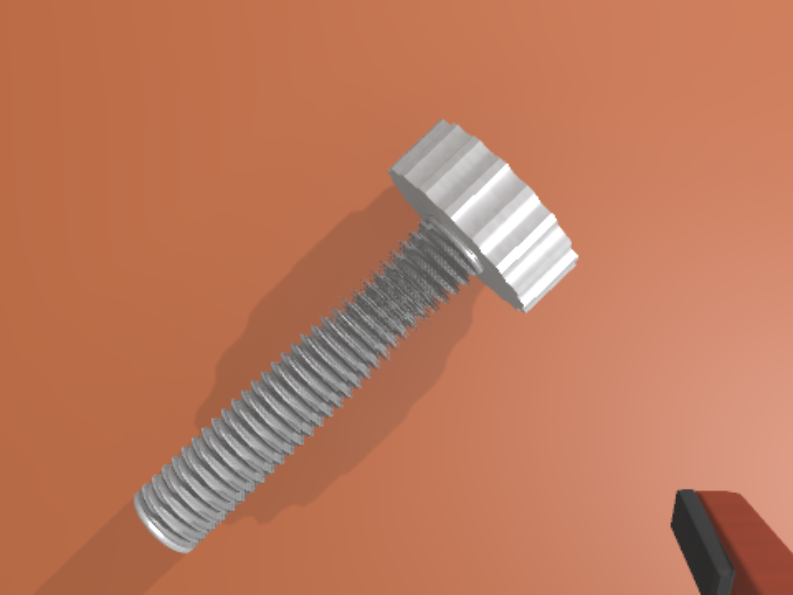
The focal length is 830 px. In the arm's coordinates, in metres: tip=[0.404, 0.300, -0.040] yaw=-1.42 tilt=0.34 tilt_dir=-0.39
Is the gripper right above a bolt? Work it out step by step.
Bolt: at (329, 362)
Spot straight below the gripper: (296, 405)
Error right in the image ≈ 0.007 m
Error up in the image ≈ 0.007 m
Image right, in the arm's axes = (cos(yaw), sin(yaw)) = (cos(-1.42), sin(-1.42)) = (0.150, -0.989)
Image up, in the arm's axes = (-sin(yaw), cos(yaw)) = (0.989, 0.150)
Move = error right * image right + error up * image up = 0.007 * (0.150, -0.989) + 0.007 * (0.989, 0.150) = (0.008, -0.006) m
New position = tip + move = (0.404, 0.300) + (0.008, -0.006) = (0.412, 0.294) m
Distance to move = sqrt(0.008^2 + (-0.006)^2) = 0.010 m
Lined up (within 0.02 m)? 0.010 < 0.02, so yes
